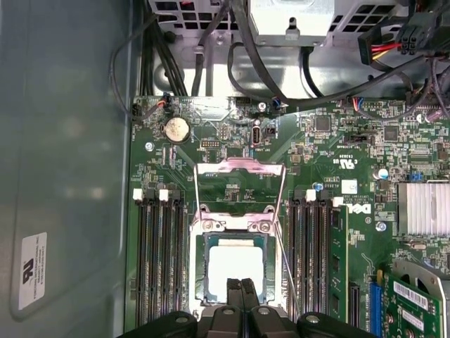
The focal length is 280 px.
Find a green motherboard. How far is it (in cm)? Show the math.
Location: (319, 172)
Opposite edges: (129, 213), (398, 219)
Apparent span = √((398 - 129)² + (219 - 213)²) = 269 px
Real span ≈ 22.5 cm
Distance from the camera = focal length · real span / apparent span = 280 · 22.5 / 269 = 23.4 cm
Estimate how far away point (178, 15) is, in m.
0.226
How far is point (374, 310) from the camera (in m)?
0.222
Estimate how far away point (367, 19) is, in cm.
22.6
